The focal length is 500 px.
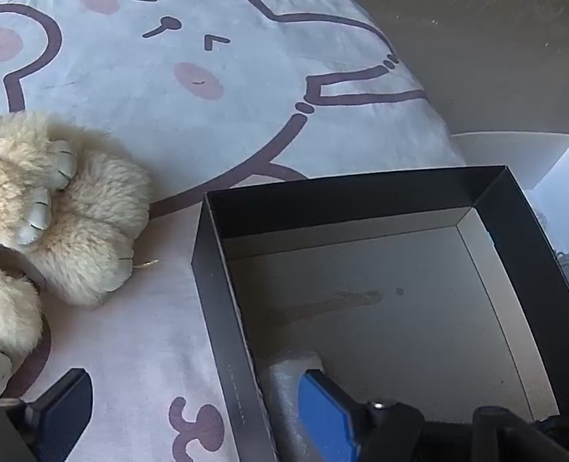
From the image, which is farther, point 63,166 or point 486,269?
point 486,269

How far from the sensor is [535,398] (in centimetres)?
28.8

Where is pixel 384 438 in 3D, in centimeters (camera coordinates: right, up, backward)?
(1.9, -3.7, -8.6)

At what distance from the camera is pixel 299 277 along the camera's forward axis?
0.296 m

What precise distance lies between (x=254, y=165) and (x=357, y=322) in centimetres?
12.6

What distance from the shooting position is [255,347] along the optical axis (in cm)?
26.6

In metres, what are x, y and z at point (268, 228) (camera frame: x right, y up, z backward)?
(-0.009, 0.001, -0.276)

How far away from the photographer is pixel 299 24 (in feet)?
1.470

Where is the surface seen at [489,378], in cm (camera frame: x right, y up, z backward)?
(13.6, -9.1, -29.7)

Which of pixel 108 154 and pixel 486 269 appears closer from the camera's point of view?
pixel 108 154

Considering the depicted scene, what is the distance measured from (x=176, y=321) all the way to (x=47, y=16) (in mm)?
301

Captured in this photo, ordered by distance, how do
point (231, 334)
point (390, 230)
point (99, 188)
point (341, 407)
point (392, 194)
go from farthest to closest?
point (390, 230), point (392, 194), point (99, 188), point (231, 334), point (341, 407)

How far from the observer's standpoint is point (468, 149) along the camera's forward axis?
21.10 inches

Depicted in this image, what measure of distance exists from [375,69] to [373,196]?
20.3cm

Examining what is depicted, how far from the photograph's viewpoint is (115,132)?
1.069 feet

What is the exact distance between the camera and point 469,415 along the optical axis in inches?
11.02

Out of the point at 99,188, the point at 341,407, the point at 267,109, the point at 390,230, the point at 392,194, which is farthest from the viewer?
the point at 267,109

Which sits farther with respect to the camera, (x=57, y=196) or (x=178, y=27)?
(x=178, y=27)

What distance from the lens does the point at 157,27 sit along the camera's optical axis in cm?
39.9

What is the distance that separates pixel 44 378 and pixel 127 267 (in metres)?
0.074

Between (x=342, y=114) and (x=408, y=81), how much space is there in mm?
103

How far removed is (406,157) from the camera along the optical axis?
383 millimetres

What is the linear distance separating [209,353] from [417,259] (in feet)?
0.499
